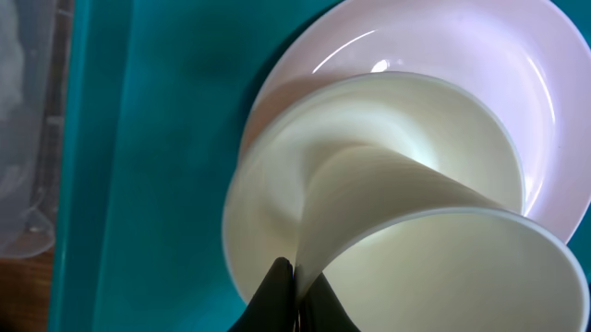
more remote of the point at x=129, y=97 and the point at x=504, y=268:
The point at x=129, y=97
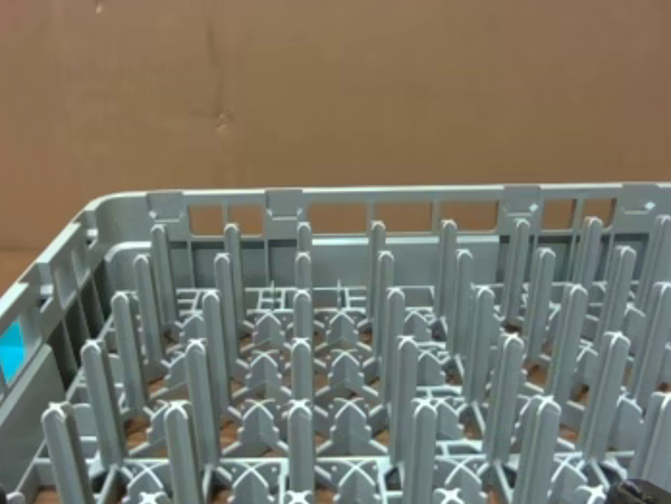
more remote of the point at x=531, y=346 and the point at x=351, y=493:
The point at x=531, y=346
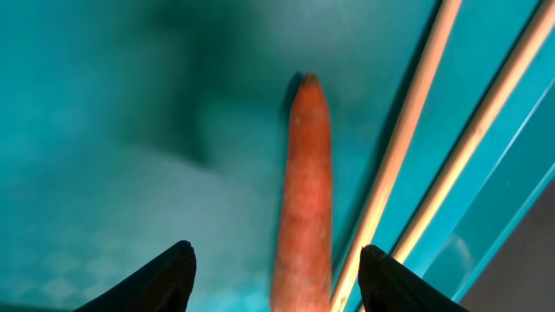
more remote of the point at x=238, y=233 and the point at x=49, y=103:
The point at x=238, y=233
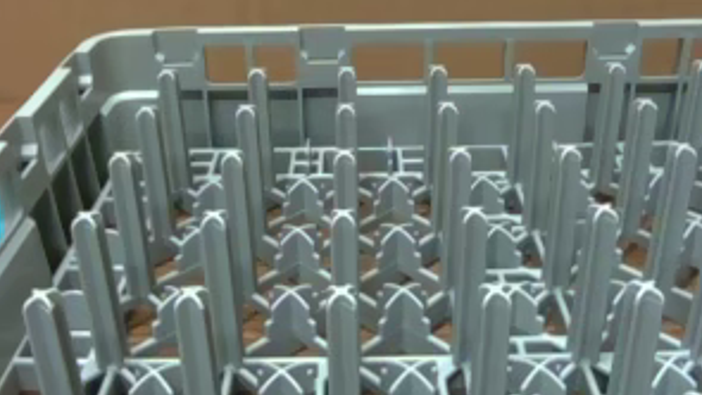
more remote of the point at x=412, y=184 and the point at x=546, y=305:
The point at x=412, y=184
